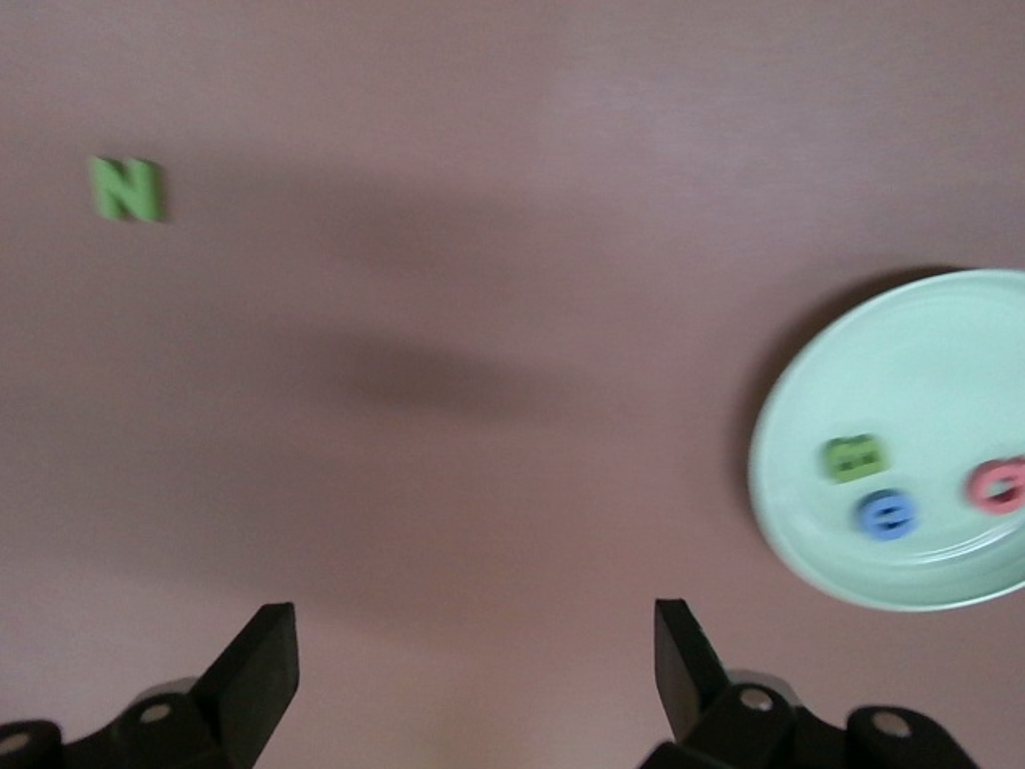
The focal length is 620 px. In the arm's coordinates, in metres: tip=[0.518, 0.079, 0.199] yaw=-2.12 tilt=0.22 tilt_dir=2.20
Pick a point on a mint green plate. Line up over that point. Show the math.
Mint green plate: at (929, 354)
Where the gripper would land: (522, 380)
Error right in the picture ≈ 0.222 m
Error up in the picture ≈ 0.018 m
Picture right, in the arm's axes = (cos(yaw), sin(yaw)) = (cos(-2.12), sin(-2.12)) = (-0.522, -0.853)
Picture up, in the arm's axes = (-sin(yaw), cos(yaw)) = (0.853, -0.522)
Move = error right × picture right + error up × picture up = 0.222 × (-0.522, -0.853) + 0.018 × (0.853, -0.522) = (-0.101, -0.199) m
Goal = tip + move = (0.518, 0.079) + (-0.101, -0.199) = (0.417, -0.120) m
Distance to move = √((-0.101)² + (-0.199)²) = 0.223 m
Lined up before the move (within 0.02 m)? 0.223 ≥ 0.02, so no
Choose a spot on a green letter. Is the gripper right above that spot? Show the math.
Green letter: at (852, 457)
Where the gripper would land: (522, 380)
Error right in the picture ≈ 0.190 m
Error up in the picture ≈ -0.043 m
Picture right, in the arm's axes = (cos(yaw), sin(yaw)) = (cos(-2.12), sin(-2.12)) = (-0.522, -0.853)
Picture up, in the arm's axes = (-sin(yaw), cos(yaw)) = (0.853, -0.522)
Move = error right × picture right + error up × picture up = 0.190 × (-0.522, -0.853) + (-0.043) × (0.853, -0.522) = (-0.136, -0.140) m
Goal = tip + move = (0.518, 0.079) + (-0.136, -0.140) = (0.382, -0.061) m
Distance to move = √((-0.136)² + (-0.140)²) = 0.195 m
Lined up (within 0.02 m)? 0.195 ≥ 0.02, so no
